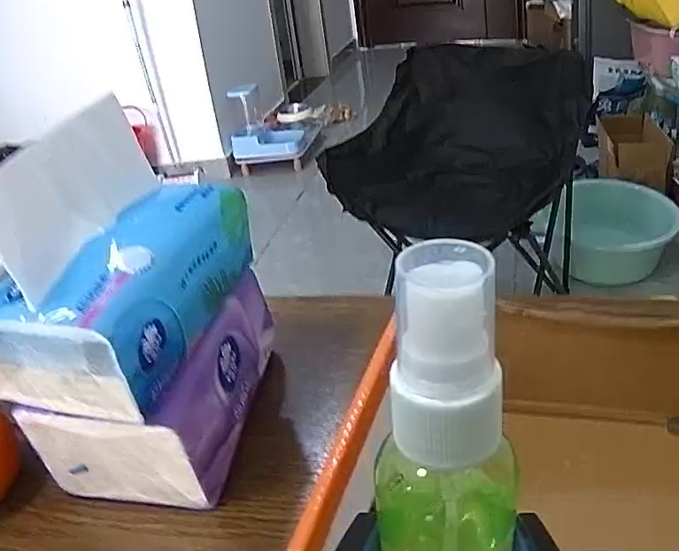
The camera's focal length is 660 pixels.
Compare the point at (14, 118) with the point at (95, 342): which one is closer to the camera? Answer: the point at (95, 342)
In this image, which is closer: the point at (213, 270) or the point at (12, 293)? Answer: the point at (12, 293)
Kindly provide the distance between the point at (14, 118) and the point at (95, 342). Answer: around 307.4 centimeters
